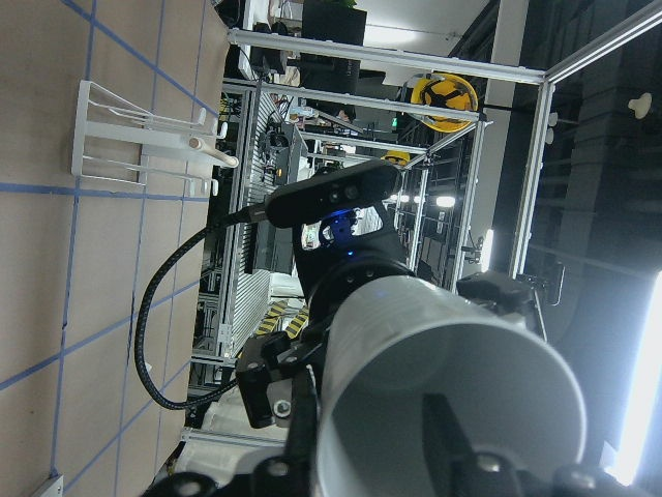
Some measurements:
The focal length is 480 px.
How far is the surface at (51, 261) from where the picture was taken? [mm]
The z-distance from the camera to the surface at (51, 261) is 644mm.
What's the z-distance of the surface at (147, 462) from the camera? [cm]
From the lens, the surface at (147, 462) is about 115.5cm away.
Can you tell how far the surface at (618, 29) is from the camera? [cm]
The camera sees the surface at (618, 29) at a depth of 98.4cm.
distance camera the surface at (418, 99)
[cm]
The surface at (418, 99) sits 199.3cm from the camera.
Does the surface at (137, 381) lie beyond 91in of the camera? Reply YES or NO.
NO.
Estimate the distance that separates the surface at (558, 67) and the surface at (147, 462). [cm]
The surface at (558, 67) and the surface at (147, 462) are 142.1cm apart.
